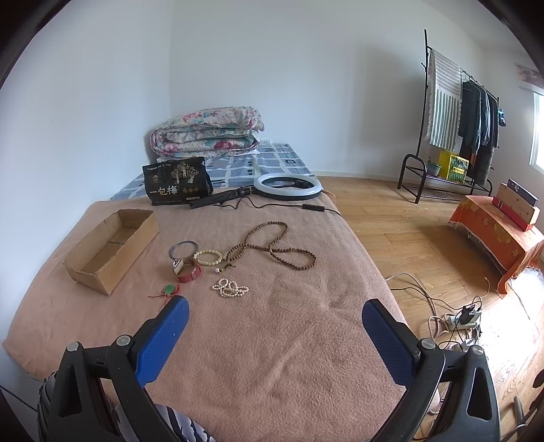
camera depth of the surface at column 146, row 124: 1056 mm.
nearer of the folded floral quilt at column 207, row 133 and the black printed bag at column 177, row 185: The black printed bag.
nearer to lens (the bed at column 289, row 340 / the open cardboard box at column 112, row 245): The bed.
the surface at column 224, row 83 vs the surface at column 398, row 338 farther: The surface at column 224, row 83.
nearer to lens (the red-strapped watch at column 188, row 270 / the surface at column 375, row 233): The red-strapped watch at column 188, row 270.
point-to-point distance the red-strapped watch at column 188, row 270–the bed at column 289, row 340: 245 mm.
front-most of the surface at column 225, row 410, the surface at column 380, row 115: The surface at column 225, row 410.
